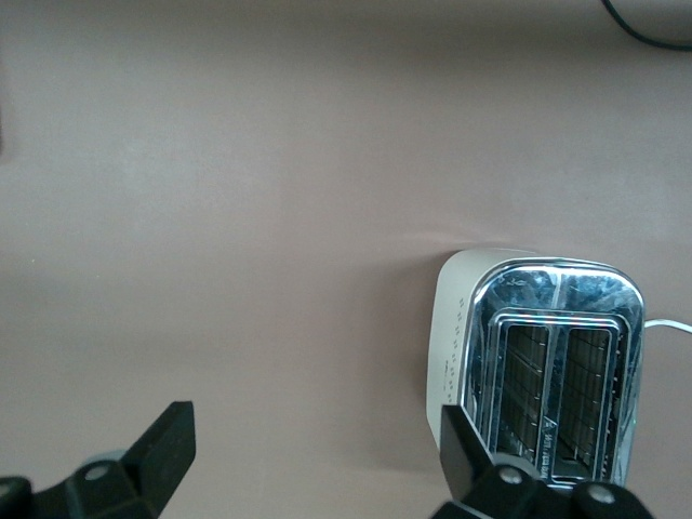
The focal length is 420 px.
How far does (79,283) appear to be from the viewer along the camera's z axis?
0.54 meters

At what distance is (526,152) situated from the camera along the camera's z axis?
0.52 metres

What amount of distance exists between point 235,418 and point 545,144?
531 millimetres

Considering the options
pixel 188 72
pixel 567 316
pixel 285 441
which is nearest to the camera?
pixel 567 316

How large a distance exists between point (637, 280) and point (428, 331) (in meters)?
0.27

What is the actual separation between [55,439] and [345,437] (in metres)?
0.39

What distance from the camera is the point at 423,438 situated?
552 millimetres

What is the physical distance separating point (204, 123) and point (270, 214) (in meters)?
0.14

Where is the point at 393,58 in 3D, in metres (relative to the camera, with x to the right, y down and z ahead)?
(0.054, -0.246, 0.507)

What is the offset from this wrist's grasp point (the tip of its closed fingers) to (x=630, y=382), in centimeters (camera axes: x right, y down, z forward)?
(25.4, 4.5, 19.4)

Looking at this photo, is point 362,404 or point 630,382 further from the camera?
point 362,404

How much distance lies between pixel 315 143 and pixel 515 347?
1.071 ft

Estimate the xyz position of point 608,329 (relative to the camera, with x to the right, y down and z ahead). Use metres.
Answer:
(0.221, 0.058, 0.353)

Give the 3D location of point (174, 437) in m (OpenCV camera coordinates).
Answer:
(-0.056, 0.056, 0.132)

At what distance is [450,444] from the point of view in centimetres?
13.2

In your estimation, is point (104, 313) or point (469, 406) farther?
point (104, 313)

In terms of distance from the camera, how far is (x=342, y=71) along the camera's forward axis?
509 mm

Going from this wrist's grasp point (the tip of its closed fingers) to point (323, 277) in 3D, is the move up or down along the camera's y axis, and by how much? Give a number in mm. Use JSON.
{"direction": "up", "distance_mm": 39}

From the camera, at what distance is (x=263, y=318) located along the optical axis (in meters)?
0.54

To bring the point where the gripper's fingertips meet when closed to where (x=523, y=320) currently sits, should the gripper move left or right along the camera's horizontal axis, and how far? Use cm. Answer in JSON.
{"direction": "right", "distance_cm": 15.8}

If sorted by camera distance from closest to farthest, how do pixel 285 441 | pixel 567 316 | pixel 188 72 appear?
pixel 567 316
pixel 188 72
pixel 285 441

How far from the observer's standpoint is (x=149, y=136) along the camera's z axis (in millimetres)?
519

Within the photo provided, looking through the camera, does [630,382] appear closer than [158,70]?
Yes

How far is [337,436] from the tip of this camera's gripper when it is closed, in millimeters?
426

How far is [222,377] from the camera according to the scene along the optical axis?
548mm

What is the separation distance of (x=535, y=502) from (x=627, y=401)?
0.34 m

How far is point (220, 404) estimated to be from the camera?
551 mm
